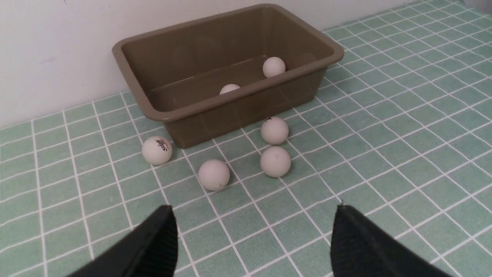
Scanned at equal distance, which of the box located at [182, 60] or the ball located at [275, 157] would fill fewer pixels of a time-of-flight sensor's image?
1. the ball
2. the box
1. the ball

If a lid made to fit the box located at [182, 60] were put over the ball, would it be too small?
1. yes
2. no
2. no

